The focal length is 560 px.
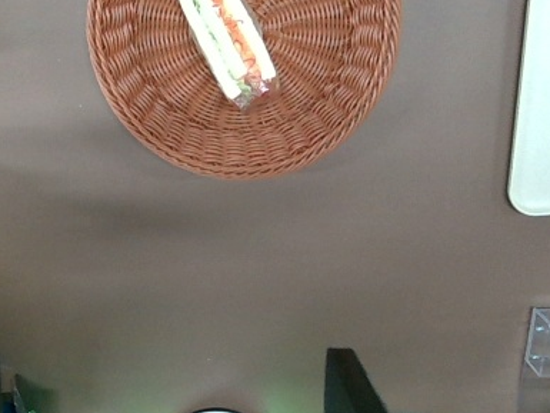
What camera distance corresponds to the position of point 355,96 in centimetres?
55.7

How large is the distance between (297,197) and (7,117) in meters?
0.335

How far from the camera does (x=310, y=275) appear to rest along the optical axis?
2.229 feet

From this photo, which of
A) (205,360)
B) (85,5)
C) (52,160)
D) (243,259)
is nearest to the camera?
(85,5)

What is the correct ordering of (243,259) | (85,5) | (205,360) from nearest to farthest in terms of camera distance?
1. (85,5)
2. (243,259)
3. (205,360)

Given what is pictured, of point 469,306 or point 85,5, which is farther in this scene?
point 469,306

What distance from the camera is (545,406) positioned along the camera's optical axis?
2.564 ft

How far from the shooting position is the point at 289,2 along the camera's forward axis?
542 mm

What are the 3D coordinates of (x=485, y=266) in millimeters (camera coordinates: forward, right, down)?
(695, 246, 70)

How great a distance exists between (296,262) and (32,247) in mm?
315

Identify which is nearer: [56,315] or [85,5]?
[85,5]

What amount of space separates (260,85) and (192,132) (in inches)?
5.34

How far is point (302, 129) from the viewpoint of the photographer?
1.903 feet

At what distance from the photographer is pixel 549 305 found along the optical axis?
72.2 centimetres

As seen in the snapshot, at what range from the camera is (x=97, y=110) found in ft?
1.901

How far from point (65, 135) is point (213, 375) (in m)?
0.359

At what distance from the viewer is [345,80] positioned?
567 millimetres

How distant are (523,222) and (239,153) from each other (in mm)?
344

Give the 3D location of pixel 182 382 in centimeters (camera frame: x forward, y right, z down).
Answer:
(72.4, -12.2, 22.9)

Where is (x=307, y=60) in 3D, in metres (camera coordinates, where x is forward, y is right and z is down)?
(0.567, 0.033, -0.149)

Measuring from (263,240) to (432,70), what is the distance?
0.262 meters

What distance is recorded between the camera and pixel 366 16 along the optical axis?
1.773 feet

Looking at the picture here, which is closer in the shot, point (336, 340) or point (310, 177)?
point (310, 177)
